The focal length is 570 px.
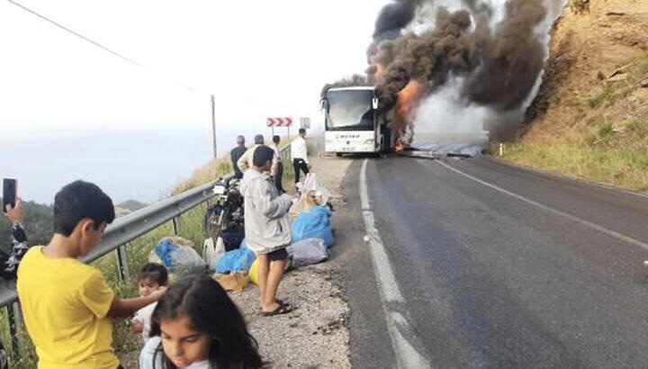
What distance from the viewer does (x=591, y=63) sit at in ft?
86.6

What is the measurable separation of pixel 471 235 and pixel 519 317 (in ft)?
11.9

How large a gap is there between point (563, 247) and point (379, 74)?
25865 millimetres

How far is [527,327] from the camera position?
4938 millimetres

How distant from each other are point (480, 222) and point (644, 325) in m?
4.85

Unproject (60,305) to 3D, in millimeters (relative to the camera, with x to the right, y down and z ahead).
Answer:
(-1138, 523, 2443)

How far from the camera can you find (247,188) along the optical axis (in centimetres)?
570

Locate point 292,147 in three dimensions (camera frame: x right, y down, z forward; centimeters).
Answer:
(-89, -107, 1623)

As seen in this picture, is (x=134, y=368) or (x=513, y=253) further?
(x=513, y=253)

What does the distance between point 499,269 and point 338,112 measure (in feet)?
71.4

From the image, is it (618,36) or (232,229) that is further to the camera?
(618,36)

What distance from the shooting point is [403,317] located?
527 cm

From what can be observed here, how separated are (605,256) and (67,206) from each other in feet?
22.5

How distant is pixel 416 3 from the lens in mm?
36031

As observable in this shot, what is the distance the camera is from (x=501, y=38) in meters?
32.0

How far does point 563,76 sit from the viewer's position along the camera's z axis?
2806 centimetres

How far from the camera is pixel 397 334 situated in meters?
4.85

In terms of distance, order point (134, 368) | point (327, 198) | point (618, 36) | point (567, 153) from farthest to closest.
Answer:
point (618, 36)
point (567, 153)
point (327, 198)
point (134, 368)

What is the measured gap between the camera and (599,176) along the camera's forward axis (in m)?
16.4

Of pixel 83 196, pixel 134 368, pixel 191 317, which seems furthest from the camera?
pixel 134 368

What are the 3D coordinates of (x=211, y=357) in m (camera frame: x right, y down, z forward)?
(-0.43, 0.66, 2.15)

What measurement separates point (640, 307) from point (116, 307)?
4.87 metres

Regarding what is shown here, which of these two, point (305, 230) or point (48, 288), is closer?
point (48, 288)
